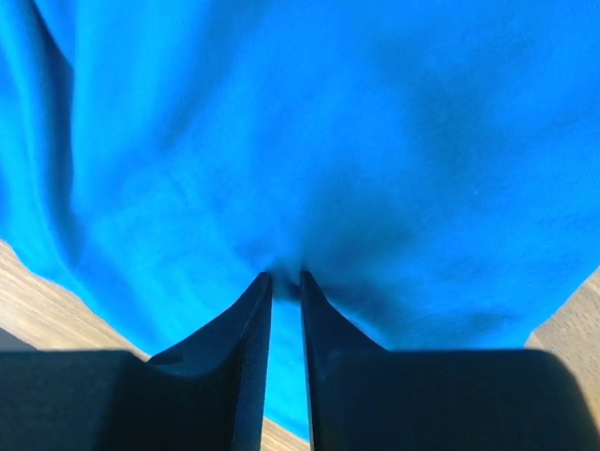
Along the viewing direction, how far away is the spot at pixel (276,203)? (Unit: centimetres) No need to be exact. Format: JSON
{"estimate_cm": 13}
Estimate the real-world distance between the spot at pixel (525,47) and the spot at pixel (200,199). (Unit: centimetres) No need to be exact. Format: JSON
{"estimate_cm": 10}
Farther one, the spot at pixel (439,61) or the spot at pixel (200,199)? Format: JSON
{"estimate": "spot at pixel (200,199)"}
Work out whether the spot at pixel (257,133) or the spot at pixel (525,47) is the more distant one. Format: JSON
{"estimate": "spot at pixel (257,133)"}
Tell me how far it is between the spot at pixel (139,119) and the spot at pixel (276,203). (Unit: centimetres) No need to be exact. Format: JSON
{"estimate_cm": 5}
